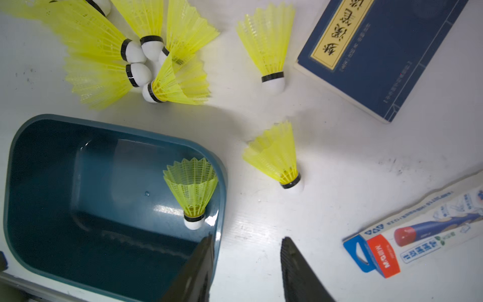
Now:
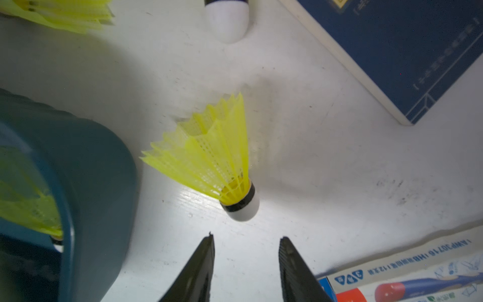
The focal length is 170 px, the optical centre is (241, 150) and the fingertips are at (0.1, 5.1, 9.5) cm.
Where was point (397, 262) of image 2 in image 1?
[405, 214]
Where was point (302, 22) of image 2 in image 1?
[313, 79]
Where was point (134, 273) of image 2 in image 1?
[224, 249]
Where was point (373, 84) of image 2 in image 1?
[360, 103]
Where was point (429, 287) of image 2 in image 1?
[433, 228]
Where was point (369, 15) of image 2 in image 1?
[349, 70]
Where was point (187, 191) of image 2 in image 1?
[257, 184]
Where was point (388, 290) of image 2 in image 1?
[403, 233]
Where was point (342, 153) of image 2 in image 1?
[351, 146]
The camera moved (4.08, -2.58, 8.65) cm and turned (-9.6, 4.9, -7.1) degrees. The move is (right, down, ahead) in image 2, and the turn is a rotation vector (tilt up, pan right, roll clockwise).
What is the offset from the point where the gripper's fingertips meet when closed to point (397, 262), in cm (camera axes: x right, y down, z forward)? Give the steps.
Match in image 1: (405, 214)
Lens distortion: small
With the camera's turn undone = (405, 214) rotated by (9.6, -4.9, 7.1) degrees = (365, 196)
Parallax in y = 196 − 262 = -66 px
Pixels from centre = 196 − 150 = 46 px
Depth = (focal length × move down − pixels from centre × move ahead) / parallax = (170 × (-2.58) − 46 × 8.65) / (-66) = (-438.6 − 397.9) / (-66) = -836.5 / (-66) = 12.7 cm
Right of the camera ≈ 11.7 cm
Down from the camera ≈ 7.9 cm
Offset = (right, down, depth) − fingertips = (11.7, 7.9, 12.7) − (0.1, 5.1, 9.5) = (11.6, 2.8, 3.2) cm
Between the fingers? no
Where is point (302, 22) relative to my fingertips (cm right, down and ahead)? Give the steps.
Match in image 1: (313, 79)
Lens distortion: small
With the camera's turn undone = (313, 79) rotated by (9.6, -4.9, 7.1) degrees = (312, 56)
Parallax in y = 56 − 22 = 34 px
Pixels from centre = 56 − 150 = -94 px
Depth = (focal length × move down − pixels from centre × move ahead) / parallax = (170 × (-2.58) − (-94) × 8.65) / 34 = (-438.6 − (-813.1)) / 34 = 374.5 / 34 = 11.0 cm
Right of the camera ≈ 4.0 cm
Down from the camera ≈ -7.7 cm
Offset = (right, down, depth) − fingertips = (4.0, -7.7, 11.0) − (0.1, 5.1, 9.5) = (3.9, -12.8, 1.5) cm
Between the fingers? no
